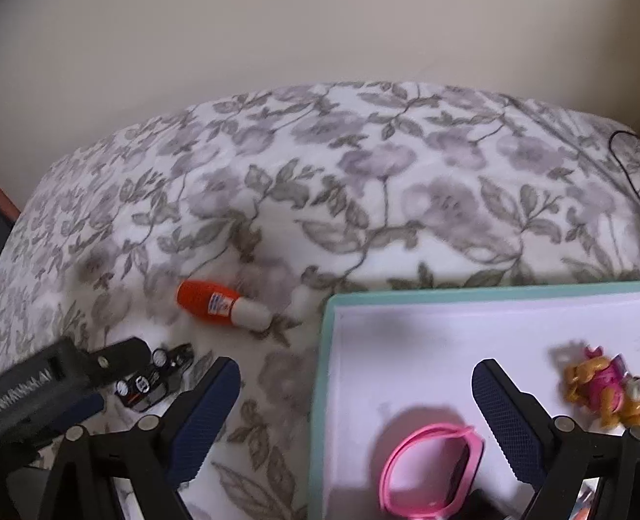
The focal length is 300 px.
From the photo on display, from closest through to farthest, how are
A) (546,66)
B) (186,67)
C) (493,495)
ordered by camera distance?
(493,495) < (546,66) < (186,67)

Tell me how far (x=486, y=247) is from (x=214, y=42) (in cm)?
43.0

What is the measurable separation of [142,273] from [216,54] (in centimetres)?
32.0

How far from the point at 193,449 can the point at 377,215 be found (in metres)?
0.20

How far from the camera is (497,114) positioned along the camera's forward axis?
0.874ft

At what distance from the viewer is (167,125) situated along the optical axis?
1.290 feet

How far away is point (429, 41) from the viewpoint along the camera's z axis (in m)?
0.28

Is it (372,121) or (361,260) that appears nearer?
(361,260)

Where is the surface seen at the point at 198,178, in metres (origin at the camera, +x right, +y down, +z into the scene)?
(-0.131, -0.087, 0.296)

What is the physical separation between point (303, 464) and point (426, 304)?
4.81 inches

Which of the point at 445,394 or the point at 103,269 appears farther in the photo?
the point at 103,269

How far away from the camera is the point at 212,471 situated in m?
0.15

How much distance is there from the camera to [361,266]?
20.4 cm

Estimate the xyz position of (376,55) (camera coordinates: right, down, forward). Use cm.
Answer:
(6.4, -26.4, 31.7)

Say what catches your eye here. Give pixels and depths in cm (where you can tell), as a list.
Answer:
- pink ring (431, 470)
- teal-rimmed tray (320, 368): 15.6 cm

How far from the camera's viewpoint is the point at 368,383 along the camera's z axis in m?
0.17

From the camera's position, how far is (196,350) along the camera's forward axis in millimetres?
200

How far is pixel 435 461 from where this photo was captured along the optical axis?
0.433 ft
